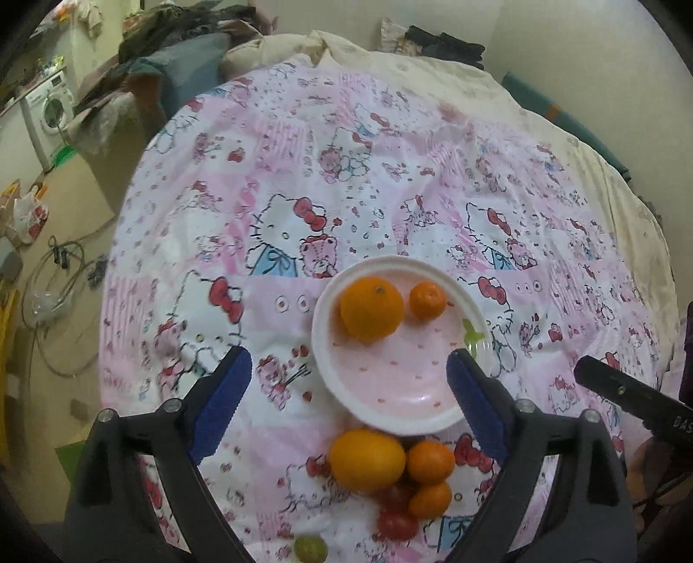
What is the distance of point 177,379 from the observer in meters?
0.193

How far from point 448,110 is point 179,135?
0.663 m

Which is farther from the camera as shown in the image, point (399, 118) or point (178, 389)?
point (399, 118)

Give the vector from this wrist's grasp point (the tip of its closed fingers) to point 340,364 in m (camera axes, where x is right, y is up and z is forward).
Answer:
(-0.007, -0.048, 0.115)

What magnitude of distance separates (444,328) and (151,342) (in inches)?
12.60

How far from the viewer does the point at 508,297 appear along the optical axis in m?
0.318

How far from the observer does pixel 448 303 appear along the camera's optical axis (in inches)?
12.03

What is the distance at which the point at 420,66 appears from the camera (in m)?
0.895

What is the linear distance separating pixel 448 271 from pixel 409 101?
58.1cm

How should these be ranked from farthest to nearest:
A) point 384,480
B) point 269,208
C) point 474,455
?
point 269,208, point 474,455, point 384,480

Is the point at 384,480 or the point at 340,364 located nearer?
the point at 384,480

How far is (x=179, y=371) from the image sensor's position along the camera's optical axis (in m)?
0.197

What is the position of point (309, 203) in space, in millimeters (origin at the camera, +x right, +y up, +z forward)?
(-53, 101, 349)

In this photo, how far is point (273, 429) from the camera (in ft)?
0.635

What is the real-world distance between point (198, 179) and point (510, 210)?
0.524m

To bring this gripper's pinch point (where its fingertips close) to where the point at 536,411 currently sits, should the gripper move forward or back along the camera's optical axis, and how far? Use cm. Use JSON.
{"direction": "back", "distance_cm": 6.9}

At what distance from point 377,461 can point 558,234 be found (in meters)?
0.527

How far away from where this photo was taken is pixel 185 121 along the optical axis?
0.298 m

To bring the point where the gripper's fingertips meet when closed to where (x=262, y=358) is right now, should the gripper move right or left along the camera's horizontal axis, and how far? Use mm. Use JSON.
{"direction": "left", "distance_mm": 81}

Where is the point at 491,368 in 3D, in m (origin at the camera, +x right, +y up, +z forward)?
(0.168, -0.106, 0.268)

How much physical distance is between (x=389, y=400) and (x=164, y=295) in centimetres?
25.1

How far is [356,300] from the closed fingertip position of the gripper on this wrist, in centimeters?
11.9

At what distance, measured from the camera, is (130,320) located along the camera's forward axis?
0.751 ft

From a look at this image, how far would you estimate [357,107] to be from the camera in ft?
1.649

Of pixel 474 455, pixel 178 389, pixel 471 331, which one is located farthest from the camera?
pixel 471 331

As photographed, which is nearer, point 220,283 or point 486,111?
point 220,283

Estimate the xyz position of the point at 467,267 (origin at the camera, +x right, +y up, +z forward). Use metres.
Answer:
(0.163, 0.014, 0.340)
